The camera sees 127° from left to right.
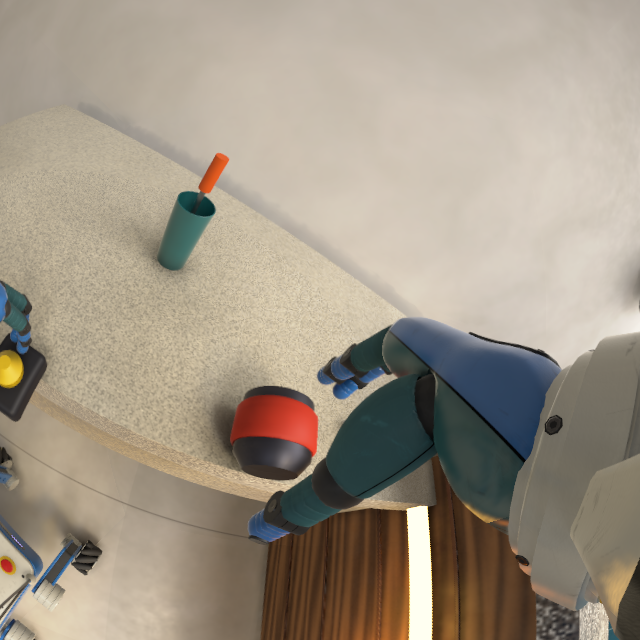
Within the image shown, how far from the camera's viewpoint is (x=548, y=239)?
0.786 m

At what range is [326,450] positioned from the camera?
45.8 cm

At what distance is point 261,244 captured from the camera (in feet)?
2.233

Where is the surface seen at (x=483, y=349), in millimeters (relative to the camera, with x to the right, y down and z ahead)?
(45, 8, 71)

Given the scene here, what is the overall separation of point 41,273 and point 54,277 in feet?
0.081

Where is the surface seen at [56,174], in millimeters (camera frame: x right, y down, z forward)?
(-541, -299, 359)

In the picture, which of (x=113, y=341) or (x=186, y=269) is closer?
(x=113, y=341)

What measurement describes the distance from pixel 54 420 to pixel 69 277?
2.591 ft

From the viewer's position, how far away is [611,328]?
1.066 metres

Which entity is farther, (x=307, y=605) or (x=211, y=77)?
(x=307, y=605)

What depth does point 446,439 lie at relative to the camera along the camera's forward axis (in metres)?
0.064

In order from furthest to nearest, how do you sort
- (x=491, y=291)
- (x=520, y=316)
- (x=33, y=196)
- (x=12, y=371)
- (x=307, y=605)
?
1. (x=520, y=316)
2. (x=491, y=291)
3. (x=307, y=605)
4. (x=33, y=196)
5. (x=12, y=371)

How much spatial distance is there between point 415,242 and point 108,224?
83.0 centimetres

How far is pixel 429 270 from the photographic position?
93.2cm

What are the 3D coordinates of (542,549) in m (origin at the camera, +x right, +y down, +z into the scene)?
(0.038, 0.039, 0.027)

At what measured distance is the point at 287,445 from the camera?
301 millimetres

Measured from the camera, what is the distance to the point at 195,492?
88.9 cm

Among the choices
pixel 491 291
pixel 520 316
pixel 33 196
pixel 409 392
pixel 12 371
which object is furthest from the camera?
pixel 520 316

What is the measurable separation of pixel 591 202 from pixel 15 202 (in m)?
1.582

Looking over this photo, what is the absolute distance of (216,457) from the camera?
33.6 centimetres

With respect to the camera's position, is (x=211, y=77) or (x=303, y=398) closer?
(x=303, y=398)

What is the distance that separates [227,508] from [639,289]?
2.281 m

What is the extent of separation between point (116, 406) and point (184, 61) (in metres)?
0.817
